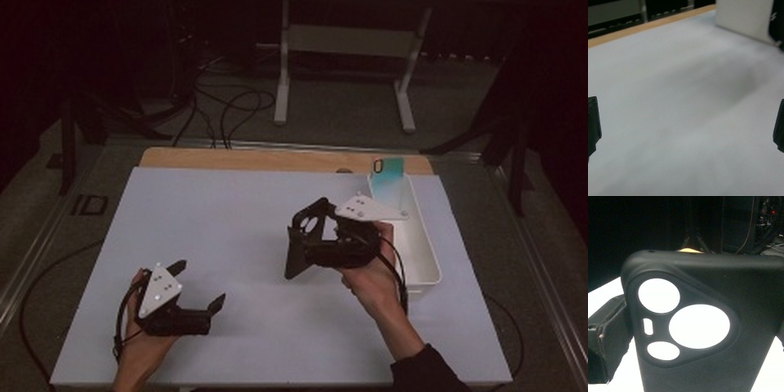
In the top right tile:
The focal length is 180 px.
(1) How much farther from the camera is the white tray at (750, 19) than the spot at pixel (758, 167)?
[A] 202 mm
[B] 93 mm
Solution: A
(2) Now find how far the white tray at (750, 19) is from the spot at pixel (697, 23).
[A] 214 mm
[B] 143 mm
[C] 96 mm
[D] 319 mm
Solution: B
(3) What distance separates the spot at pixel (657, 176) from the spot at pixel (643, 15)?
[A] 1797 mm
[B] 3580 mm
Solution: A
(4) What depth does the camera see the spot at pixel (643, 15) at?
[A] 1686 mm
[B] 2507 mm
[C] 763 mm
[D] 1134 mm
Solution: A
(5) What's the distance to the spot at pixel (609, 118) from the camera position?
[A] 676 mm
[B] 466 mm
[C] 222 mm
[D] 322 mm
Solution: C
